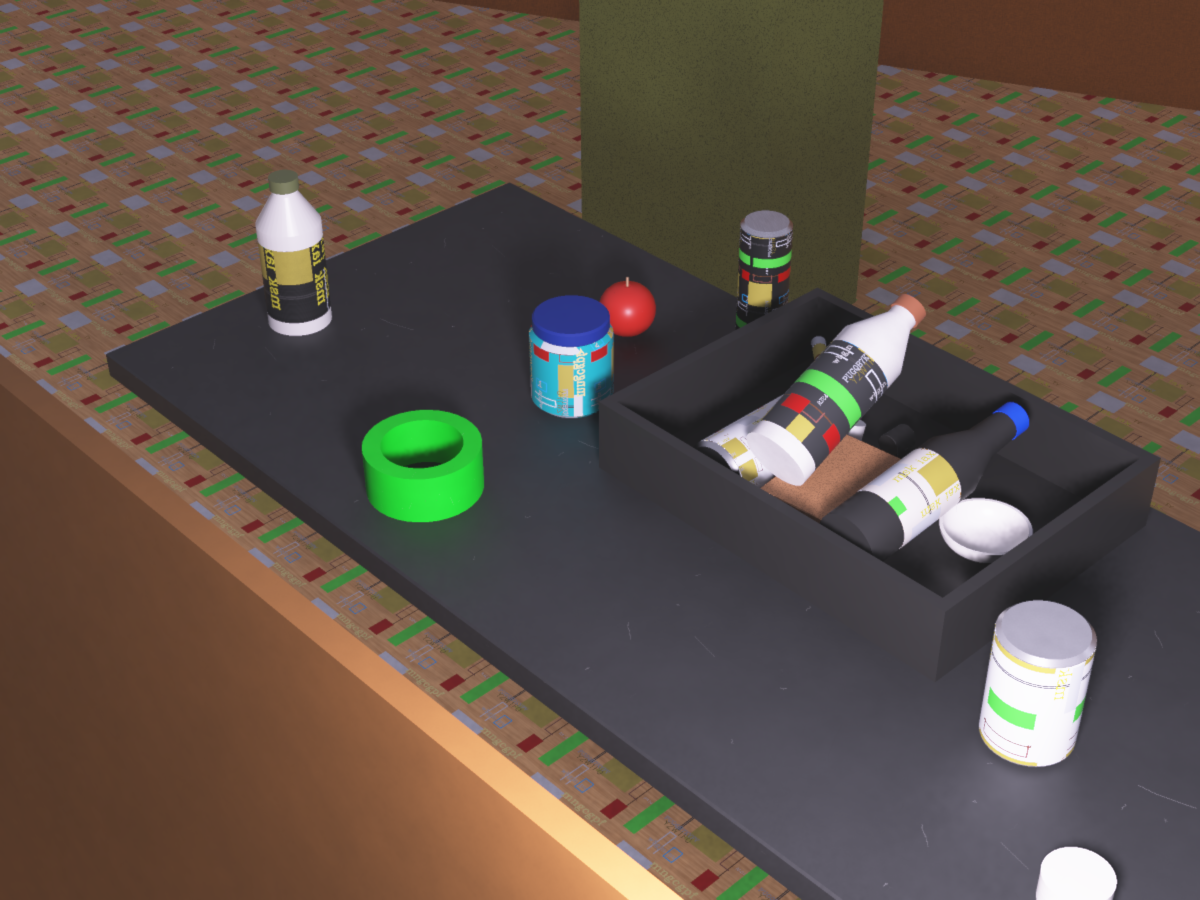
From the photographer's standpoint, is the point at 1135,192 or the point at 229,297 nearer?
the point at 229,297

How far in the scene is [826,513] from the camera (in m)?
1.537

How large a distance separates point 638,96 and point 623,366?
5.824 ft

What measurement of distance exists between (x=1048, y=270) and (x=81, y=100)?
2465mm

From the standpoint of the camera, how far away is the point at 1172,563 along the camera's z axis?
5.079ft

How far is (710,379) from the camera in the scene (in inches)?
67.25

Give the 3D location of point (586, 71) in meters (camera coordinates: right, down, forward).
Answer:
(-0.027, -0.761, 3.560)

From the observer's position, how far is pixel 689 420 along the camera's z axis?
1.714m

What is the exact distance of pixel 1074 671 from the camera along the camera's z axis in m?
1.293

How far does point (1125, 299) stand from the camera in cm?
372.1

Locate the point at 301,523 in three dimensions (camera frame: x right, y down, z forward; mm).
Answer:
(-525, 129, 3115)

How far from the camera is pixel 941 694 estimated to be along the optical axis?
1416 millimetres

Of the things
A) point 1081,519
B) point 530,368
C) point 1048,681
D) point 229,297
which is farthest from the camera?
point 229,297

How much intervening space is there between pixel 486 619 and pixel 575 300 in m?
0.378

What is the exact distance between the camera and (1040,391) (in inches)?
135.50

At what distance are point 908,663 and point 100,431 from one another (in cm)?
225.8

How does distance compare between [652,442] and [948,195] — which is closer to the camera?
[652,442]
